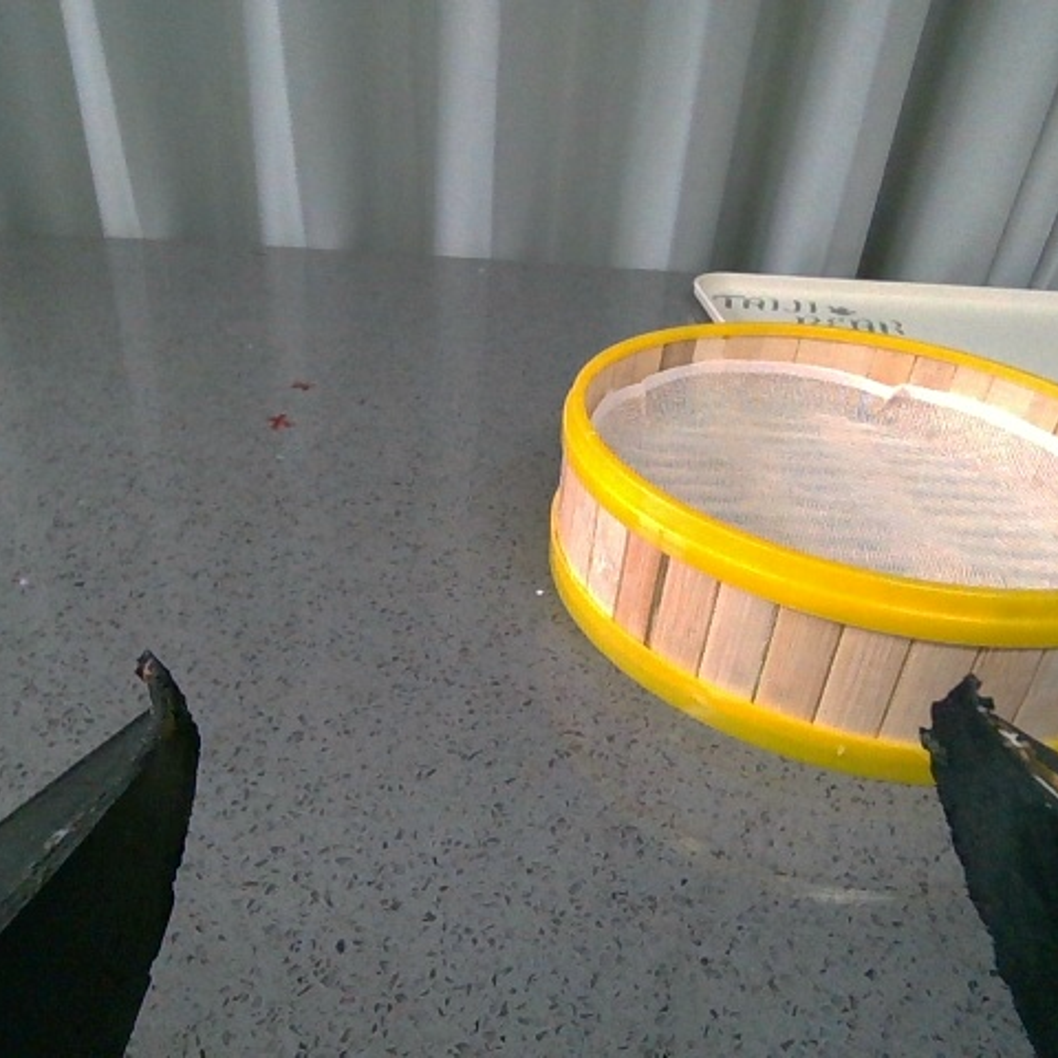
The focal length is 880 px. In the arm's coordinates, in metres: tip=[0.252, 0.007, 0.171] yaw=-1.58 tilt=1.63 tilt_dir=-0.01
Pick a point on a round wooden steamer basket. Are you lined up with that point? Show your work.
Round wooden steamer basket: pixel (876, 532)
Going straight down, the gripper lands: below the picture
Offset right in the picture ~ 0.143 m
Offset up in the picture ~ 0.214 m
Picture right, in the arm's axes = (cos(yaw), sin(yaw)) = (cos(-1.58), sin(-1.58)) = (-0.009, -1.000)
Picture up, in the arm's axes = (-sin(yaw), cos(yaw)) = (1.000, -0.009)
Move = offset right * picture right + offset up * picture up = 0.143 * (-0.009, -1.000) + 0.214 * (1.000, -0.009) = (0.213, -0.145) m
New position = tip + move = (0.252, 0.007) + (0.213, -0.145) = (0.465, -0.138) m
Length of the move = sqrt(0.213**2 + (-0.145)**2) = 0.258 m
Lined up (within 0.02 m)? 0.258 >= 0.02, so no
